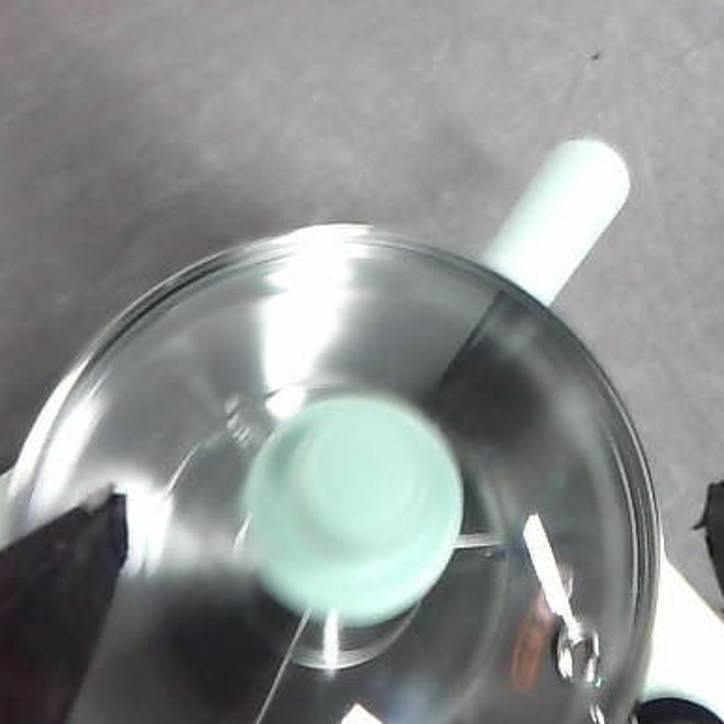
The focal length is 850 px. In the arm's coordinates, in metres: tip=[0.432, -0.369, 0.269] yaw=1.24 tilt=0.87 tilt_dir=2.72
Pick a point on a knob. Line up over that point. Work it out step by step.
Knob: pixel (351, 505)
Spot straight below the gripper: (391, 600)
Gap right in the image ≈ -0.009 m
Gap up in the image ≈ 0.014 m
Image right, in the arm's axes = (cos(yaw), sin(yaw)) = (cos(1.24), sin(1.24)) = (0.325, 0.946)
Image up, in the arm's axes = (-sin(yaw), cos(yaw)) = (-0.946, 0.325)
Move = gap right · image right + gap up · image up = -0.009 · (0.325, 0.946) + 0.014 · (-0.946, 0.325) = (-0.016, -0.004) m
New position = tip + move = (0.432, -0.369) + (-0.016, -0.004) = (0.416, -0.373) m
Length of the move = √((-0.016)² + (-0.004)²) = 0.016 m
Lined up before the move (within 0.02 m)? 0.016 < 0.02, so yes
